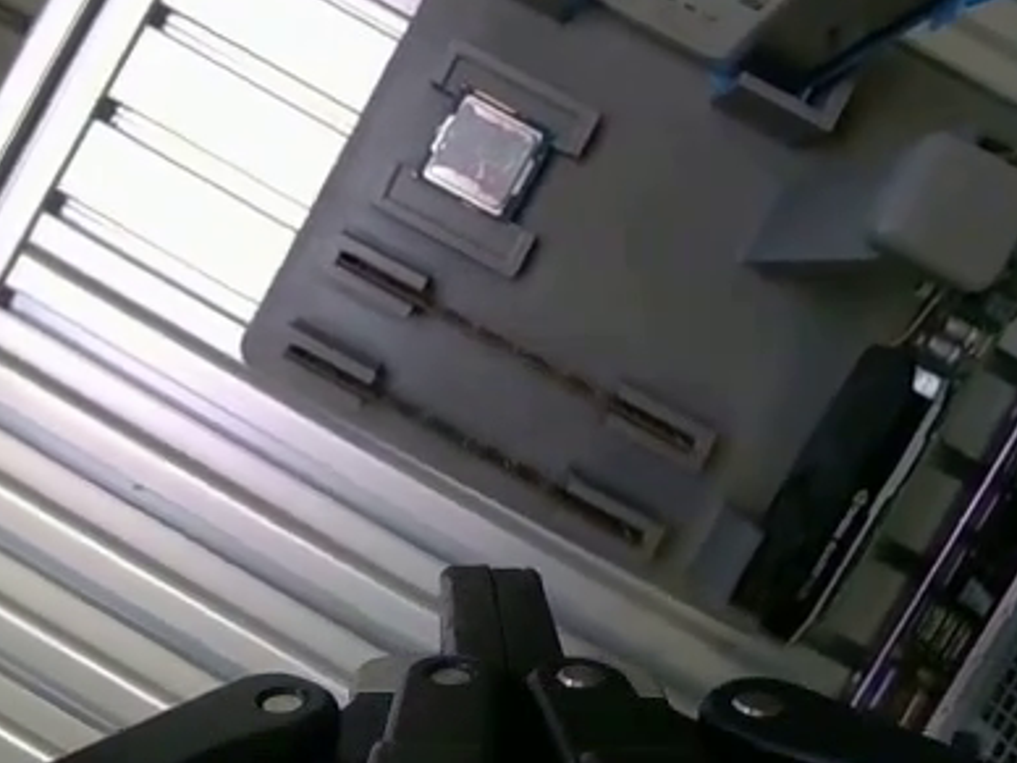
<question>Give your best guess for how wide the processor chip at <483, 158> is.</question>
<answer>3.6 cm.</answer>
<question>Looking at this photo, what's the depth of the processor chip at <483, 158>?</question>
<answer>35.5 cm.</answer>
